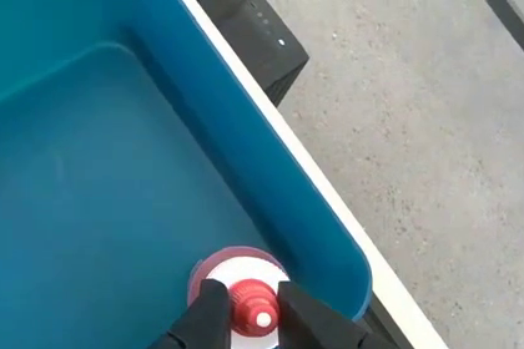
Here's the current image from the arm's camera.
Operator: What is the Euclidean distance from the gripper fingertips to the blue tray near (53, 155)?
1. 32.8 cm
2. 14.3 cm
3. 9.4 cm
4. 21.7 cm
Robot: 2. 14.3 cm
